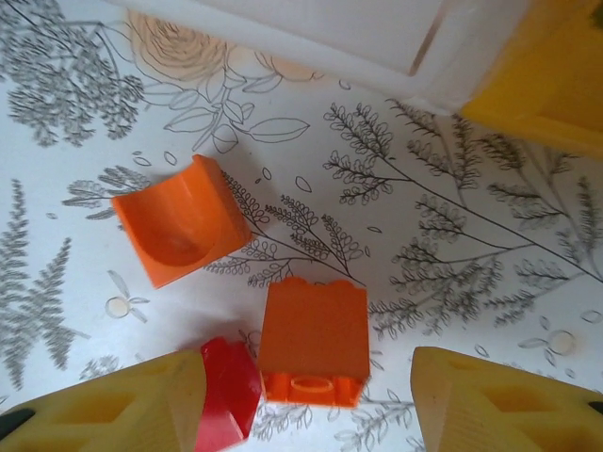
The camera sees the curved orange lego at (183, 232) at a depth of 12.2 cm.
The camera sees the red lego at (225, 391) at a depth of 11.4 cm.
The camera sees the orange square lego at (314, 340) at a depth of 10.8 cm.
The camera sees the spot at (59, 31) at a depth of 12.7 cm.
The camera sees the spot at (391, 68) at a depth of 9.0 cm.
The camera sees the spot at (40, 327) at a depth of 13.6 cm.
In terms of distance to the camera, between the spot at (447, 43) and the spot at (80, 36) the larger belongs to the spot at (80, 36).
Measured from the camera, the spot at (152, 59) is 12.7 cm away.
